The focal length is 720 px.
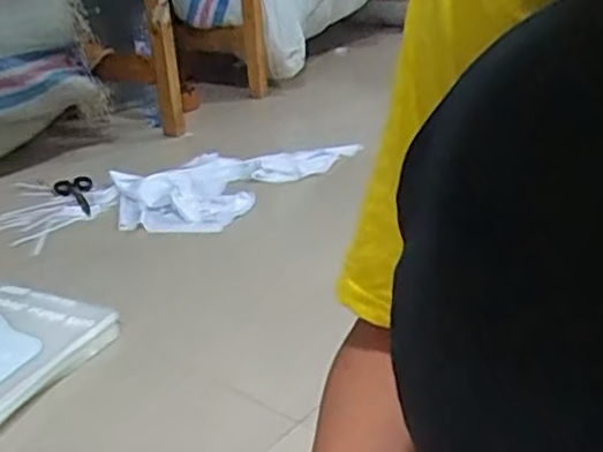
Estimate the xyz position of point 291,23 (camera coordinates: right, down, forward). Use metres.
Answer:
(-0.029, -0.561, 2.008)

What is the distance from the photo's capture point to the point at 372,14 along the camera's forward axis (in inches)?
99.47

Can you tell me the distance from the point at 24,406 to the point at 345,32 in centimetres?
184.8

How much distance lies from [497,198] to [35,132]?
1451 mm

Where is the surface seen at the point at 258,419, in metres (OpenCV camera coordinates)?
(-0.050, 0.228, 0.856)

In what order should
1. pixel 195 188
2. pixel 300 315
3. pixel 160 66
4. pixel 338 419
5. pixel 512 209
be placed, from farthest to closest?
pixel 160 66, pixel 300 315, pixel 195 188, pixel 338 419, pixel 512 209

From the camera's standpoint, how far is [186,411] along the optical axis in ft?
2.787

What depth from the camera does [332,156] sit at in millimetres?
1517

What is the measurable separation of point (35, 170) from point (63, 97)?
163 mm

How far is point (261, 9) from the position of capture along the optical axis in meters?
1.848

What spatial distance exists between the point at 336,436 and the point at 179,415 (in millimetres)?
473

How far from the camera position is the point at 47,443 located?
2.624 ft

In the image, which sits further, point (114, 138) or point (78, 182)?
point (114, 138)

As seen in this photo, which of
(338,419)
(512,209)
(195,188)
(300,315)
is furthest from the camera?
(300,315)

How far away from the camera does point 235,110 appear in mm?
1895

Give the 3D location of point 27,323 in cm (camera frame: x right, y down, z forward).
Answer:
(-35.1, 12.5, 92.1)

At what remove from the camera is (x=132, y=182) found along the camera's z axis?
1.384m

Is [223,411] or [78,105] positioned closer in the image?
[223,411]

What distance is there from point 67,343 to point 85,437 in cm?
13.2

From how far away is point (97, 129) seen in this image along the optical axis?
1.707m

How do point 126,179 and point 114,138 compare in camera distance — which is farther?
point 114,138

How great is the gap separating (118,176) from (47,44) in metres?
0.298

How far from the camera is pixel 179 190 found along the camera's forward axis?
136.5cm
